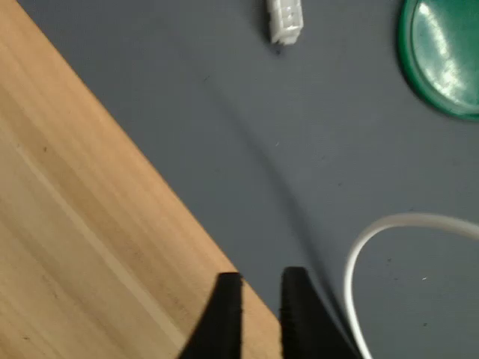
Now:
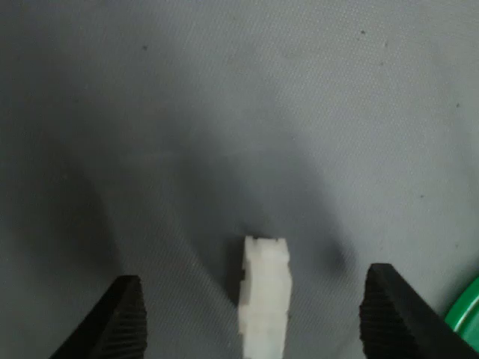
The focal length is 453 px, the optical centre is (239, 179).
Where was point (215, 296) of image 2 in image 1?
[257, 49]
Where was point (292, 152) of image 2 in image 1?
out of view
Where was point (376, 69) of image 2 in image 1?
out of view
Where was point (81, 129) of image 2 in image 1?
out of view
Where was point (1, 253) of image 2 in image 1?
[127, 45]
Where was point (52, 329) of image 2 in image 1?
[164, 92]
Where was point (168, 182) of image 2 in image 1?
out of view
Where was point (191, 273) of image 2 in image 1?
[240, 36]
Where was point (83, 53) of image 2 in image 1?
out of view
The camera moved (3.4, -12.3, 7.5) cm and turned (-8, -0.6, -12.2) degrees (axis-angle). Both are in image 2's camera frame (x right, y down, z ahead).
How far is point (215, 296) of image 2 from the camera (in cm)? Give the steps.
In image 1: (257, 49)
Lens distortion: small
Without the rotation = (257, 49) rotated by (8, 0.6, 12.2) degrees = (298, -15)
Shift in y = -15 - 296 = -311 px
Pixels from centre = -15 - 179 = -194 px
Depth = (focal length * move down - pixels from centre * move ahead) / shift = (453 * (-12.3) - (-194) * 7.5) / (-311) = (-5571.9 - (-1455)) / (-311) = -4116.9 / (-311) = 13.2 cm
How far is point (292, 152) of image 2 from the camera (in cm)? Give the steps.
In image 1: out of view, so can't triangulate
Depth ~ 12.3 cm
